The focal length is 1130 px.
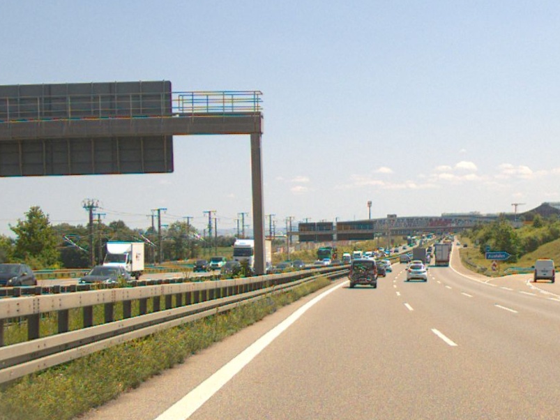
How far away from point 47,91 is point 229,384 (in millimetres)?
43852

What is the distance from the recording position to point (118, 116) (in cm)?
5617

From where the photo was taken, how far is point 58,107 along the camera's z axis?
186ft

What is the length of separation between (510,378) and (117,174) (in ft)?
138

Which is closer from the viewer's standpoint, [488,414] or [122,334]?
[488,414]

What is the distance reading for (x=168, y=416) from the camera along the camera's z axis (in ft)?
38.0

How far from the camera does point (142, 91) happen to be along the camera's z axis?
56146 millimetres

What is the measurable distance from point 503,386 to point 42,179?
4449 cm

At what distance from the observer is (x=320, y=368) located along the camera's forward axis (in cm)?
1750

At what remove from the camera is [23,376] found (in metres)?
10.9

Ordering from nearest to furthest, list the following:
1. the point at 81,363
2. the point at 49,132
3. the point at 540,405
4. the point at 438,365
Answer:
the point at 540,405
the point at 81,363
the point at 438,365
the point at 49,132

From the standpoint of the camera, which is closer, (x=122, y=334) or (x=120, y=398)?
(x=120, y=398)

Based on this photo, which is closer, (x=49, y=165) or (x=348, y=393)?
(x=348, y=393)

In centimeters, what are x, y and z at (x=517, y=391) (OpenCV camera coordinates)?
(302, 221, 1410)

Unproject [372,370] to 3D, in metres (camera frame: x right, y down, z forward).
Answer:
(1.41, 2.34, 17.14)

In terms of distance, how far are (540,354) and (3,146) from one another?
1618 inches

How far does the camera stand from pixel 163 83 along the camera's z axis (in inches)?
2198

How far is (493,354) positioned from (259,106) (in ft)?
117

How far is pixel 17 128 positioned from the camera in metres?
55.5

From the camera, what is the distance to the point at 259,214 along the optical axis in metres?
54.1

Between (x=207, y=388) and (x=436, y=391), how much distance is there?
9.54 feet

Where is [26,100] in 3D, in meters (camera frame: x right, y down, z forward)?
(-12.01, -4.93, 55.21)

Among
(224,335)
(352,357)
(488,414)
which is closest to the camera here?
(488,414)
